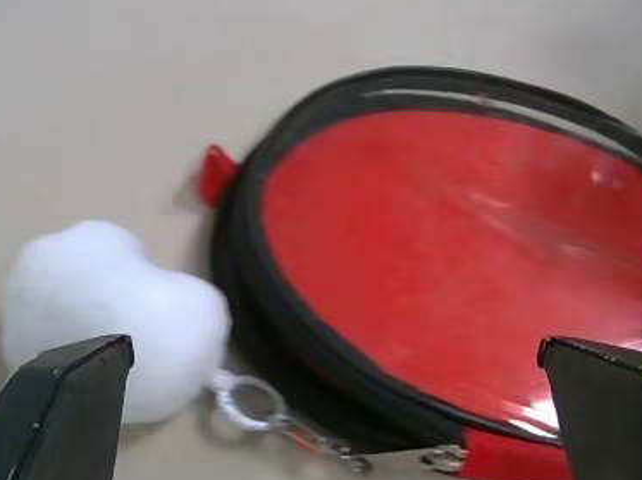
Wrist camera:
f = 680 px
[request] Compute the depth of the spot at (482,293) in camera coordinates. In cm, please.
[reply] 22.4
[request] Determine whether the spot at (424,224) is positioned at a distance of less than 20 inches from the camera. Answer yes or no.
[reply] Yes
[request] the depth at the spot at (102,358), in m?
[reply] 0.089
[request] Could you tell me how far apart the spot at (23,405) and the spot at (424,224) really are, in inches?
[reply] 7.4
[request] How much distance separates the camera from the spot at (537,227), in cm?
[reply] 24.9
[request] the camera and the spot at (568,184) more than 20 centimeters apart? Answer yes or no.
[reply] Yes
